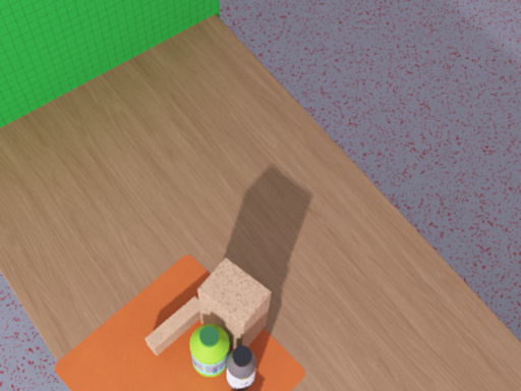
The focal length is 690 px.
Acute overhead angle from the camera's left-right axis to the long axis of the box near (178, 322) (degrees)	43°
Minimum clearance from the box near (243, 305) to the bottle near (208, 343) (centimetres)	0.6 cm
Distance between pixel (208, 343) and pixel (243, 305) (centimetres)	8.0 cm
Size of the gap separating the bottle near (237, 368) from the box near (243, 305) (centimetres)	1.4 cm
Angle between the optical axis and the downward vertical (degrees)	28°
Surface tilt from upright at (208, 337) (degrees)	89°
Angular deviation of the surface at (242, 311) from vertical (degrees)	90°
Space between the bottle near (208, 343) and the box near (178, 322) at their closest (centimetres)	3.4 cm
